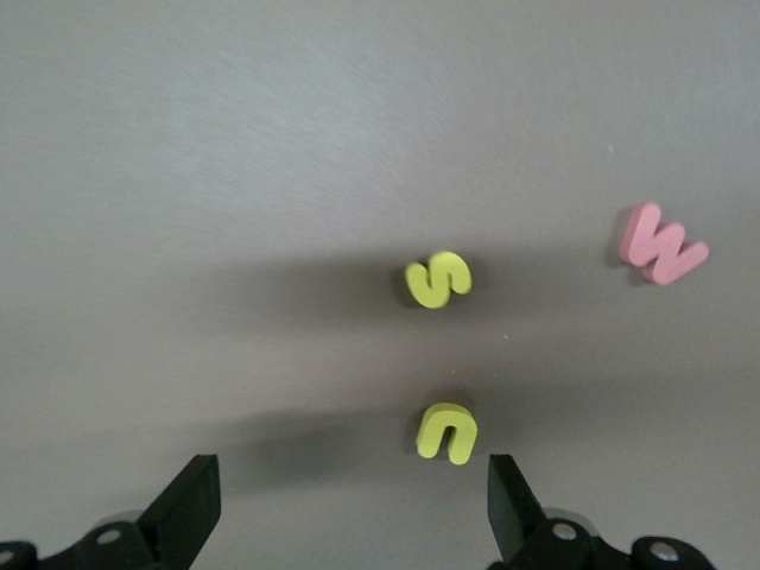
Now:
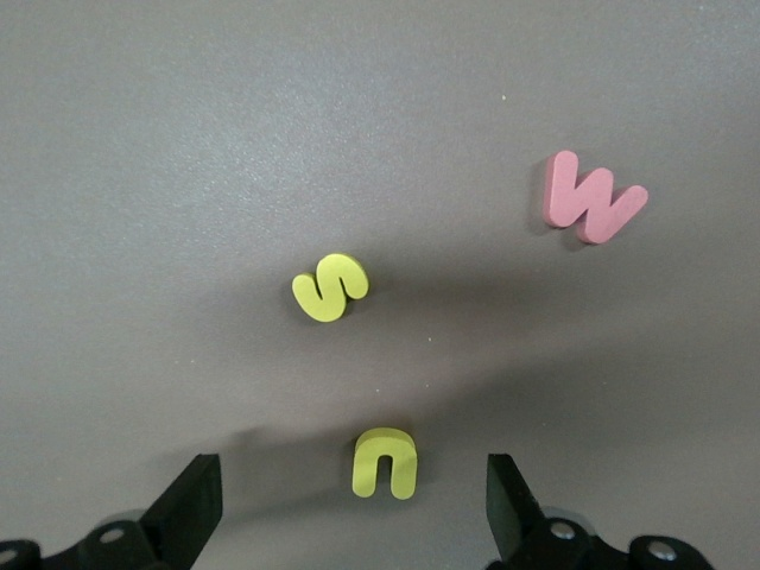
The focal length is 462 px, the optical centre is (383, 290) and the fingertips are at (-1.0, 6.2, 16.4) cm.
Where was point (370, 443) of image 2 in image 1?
[440, 414]
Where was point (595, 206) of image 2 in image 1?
[666, 253]
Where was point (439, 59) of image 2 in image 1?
[565, 104]
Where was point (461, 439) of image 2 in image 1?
[513, 425]
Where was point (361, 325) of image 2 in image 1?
[452, 315]
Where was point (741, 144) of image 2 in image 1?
out of view
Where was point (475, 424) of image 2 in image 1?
[527, 413]
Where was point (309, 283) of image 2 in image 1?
[422, 272]
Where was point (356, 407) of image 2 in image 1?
[432, 382]
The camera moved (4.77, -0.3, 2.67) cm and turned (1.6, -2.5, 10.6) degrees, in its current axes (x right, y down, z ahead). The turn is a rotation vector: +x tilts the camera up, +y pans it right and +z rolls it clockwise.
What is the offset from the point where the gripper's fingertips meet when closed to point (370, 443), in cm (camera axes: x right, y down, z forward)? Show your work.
In image 1: (440, 414)
Lens distortion: small
Corrected for the turn = (440, 414) rotated by (-1.6, 2.5, -10.6) degrees = (484, 414)
Parallax in x = 484 - 370 = 114 px
Pixels from centre = 484 - 383 = 101 px
Depth = (focal length * move right - pixels from centre * move ahead) / parallax = (462 * 4.77 - 101 * 2.67) / 114 = (2203.74 - 269.67) / 114 = 1934.07 / 114 = 17.0 cm
Right of the camera = (x - centre x) * depth / focal length = (370 - 383) * 17.0 / 462 = -0.5 cm
Down from the camera = (y - centre y) * depth / focal length = (443 - 290) * 17.0 / 462 = 5.6 cm
Offset = (right, down, depth) - fingertips = (-0.5, 5.6, 17.0) - (-1.0, 6.2, 16.4) = (0.5, -0.6, 0.6) cm
Would the fingertips close on that exact spot? maybe
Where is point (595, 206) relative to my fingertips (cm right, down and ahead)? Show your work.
In image 1: (666, 253)
Lens distortion: small
Corrected for the turn = (666, 253) rotated by (-1.6, 2.5, -10.6) degrees = (682, 211)
Parallax in x = 682 - 595 = 87 px
Pixels from centre = 682 - 383 = 299 px
Depth = (focal length * move right - pixels from centre * move ahead) / parallax = (462 * 4.77 - 299 * 2.67) / 87 = (2203.74 - 798.33) / 87 = 1405.41 / 87 = 16.2 cm
Right of the camera = (x - centre x) * depth / focal length = (595 - 383) * 16.2 / 462 = 7.4 cm
Down from the camera = (y - centre y) * depth / focal length = (206 - 290) * 16.2 / 462 = -2.9 cm
Offset = (right, down, depth) - fingertips = (7.4, -2.9, 16.2) - (-1.0, 6.2, 16.4) = (8.4, -9.1, -0.2) cm
Would the fingertips close on that exact spot? no
